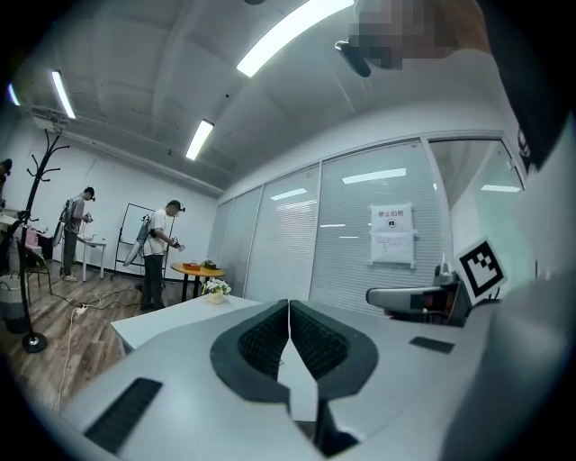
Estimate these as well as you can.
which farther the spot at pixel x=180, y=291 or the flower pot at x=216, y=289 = the spot at pixel x=180, y=291
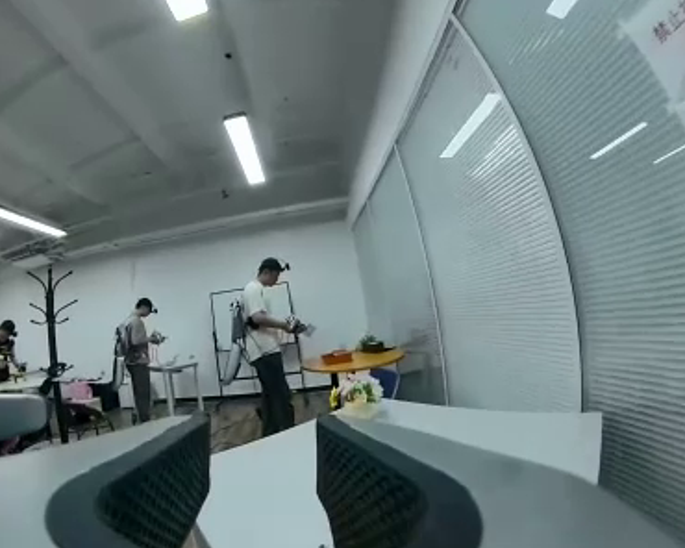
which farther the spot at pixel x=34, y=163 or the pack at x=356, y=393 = the spot at pixel x=34, y=163
